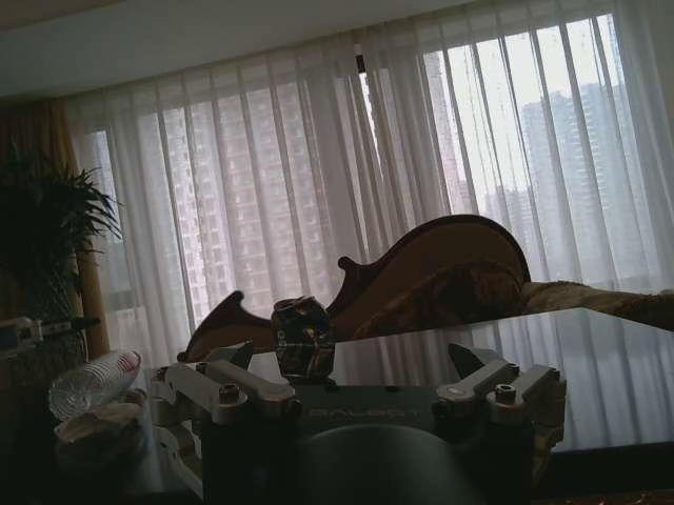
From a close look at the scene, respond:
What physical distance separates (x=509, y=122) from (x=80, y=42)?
2.371m

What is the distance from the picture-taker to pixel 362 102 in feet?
8.440

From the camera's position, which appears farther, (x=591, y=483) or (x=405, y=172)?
(x=405, y=172)

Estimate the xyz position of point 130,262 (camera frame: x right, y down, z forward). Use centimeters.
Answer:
(-135.3, 4.9, 274.1)

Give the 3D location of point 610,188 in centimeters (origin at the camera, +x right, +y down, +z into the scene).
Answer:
(162.2, -38.8, 239.0)

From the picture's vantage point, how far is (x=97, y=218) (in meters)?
2.261

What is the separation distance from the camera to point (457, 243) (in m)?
1.855

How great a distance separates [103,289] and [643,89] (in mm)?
3593

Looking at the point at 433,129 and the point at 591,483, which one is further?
the point at 433,129

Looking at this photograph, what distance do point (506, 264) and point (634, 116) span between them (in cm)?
144.7

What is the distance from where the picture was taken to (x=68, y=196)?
77.54 inches

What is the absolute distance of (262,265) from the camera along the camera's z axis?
8.541 feet

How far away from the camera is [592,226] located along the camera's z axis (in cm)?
239.3

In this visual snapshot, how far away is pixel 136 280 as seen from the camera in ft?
8.955

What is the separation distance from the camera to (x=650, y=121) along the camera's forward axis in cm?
237.9

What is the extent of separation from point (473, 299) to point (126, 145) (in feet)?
7.923

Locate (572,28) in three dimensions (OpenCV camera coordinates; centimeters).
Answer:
(143.0, -135.3, 243.8)

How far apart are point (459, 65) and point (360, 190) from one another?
3.214 ft

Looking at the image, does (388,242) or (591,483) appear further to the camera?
(388,242)

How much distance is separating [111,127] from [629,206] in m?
3.290

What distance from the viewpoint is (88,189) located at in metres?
2.095
